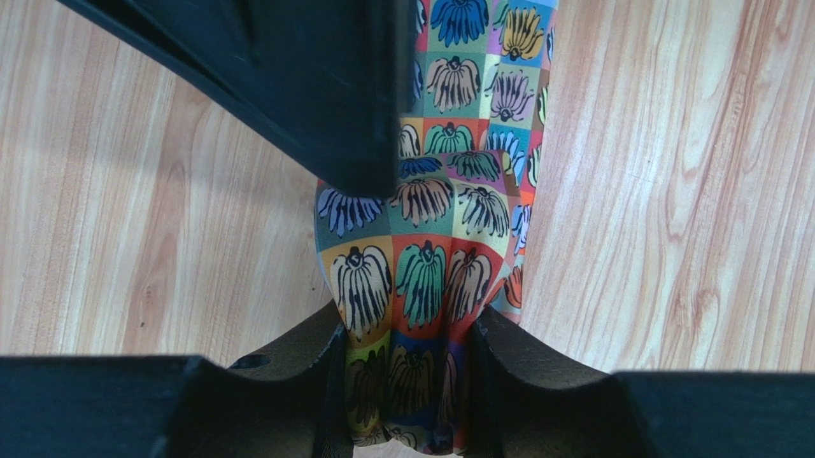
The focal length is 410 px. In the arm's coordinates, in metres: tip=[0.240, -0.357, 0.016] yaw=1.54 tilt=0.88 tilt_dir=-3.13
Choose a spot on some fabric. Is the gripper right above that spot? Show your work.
Fabric: pixel (420, 250)
Spot straight below the gripper: (411, 285)
Error right in the picture ~ 0.005 m
Error up in the picture ~ 0.014 m
Picture right, in the arm's axes = (cos(yaw), sin(yaw)) = (cos(1.54), sin(1.54)) = (0.031, 1.000)
Picture up, in the arm's axes = (-sin(yaw), cos(yaw)) = (-1.000, 0.031)
Move = error right * picture right + error up * picture up = 0.005 * (0.031, 1.000) + 0.014 * (-1.000, 0.031) = (-0.014, 0.005) m
Goal = tip + move = (0.240, -0.357) + (-0.014, 0.005) = (0.226, -0.352) m
Length of the move = sqrt((-0.014)**2 + 0.005**2) = 0.015 m
Lined up (within 0.02 m)? 0.015 < 0.02, so yes
